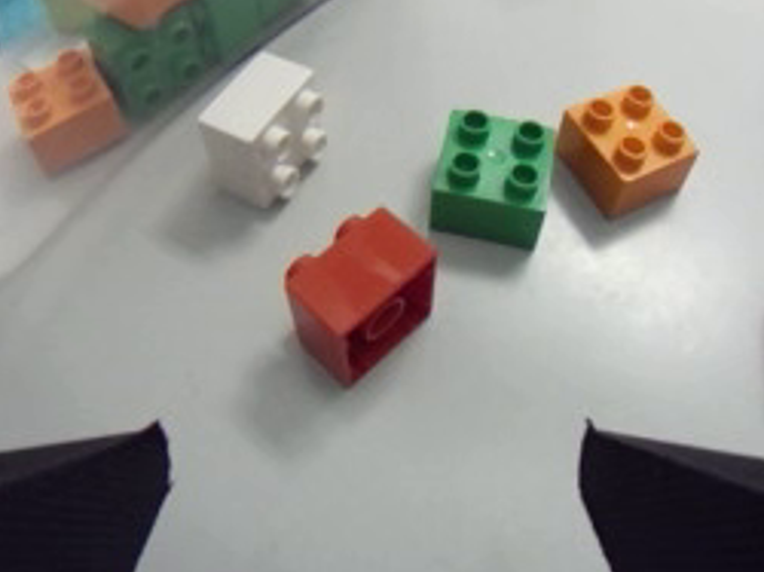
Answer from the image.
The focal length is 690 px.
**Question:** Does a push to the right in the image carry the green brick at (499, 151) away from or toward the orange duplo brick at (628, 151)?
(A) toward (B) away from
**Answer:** (A) toward

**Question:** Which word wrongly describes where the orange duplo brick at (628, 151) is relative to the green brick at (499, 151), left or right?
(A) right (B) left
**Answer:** (B) left

